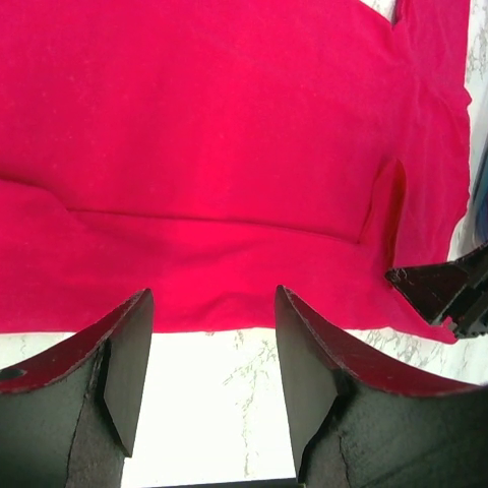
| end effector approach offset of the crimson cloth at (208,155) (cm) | 19.3 |
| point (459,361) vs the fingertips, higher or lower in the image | lower |
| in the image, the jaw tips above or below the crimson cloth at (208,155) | below |
